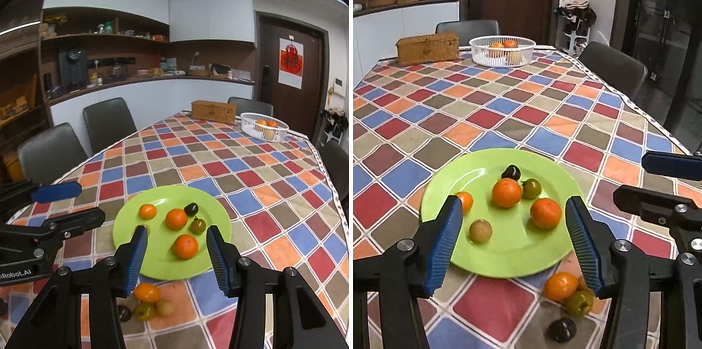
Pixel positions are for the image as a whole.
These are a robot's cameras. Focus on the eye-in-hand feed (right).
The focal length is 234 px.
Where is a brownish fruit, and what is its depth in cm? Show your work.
Position in the image: (480, 231)
Edge pixels: (468, 230), (493, 232)
Size in pixels = √((493 − 468)² + (232 − 230)²) = 25 px
Actual size ≈ 2.9 cm
Distance from the camera = focal length × actual size / size in pixels = 234 × 2.9 / 25 = 27.1 cm
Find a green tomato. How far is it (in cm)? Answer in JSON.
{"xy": [531, 188], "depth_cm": 31.9}
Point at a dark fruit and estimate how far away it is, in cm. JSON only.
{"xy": [562, 330], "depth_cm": 16.7}
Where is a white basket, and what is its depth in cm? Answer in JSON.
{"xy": [502, 51], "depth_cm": 79.7}
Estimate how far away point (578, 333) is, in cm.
17.6
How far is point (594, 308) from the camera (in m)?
0.200
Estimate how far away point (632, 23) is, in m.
1.600
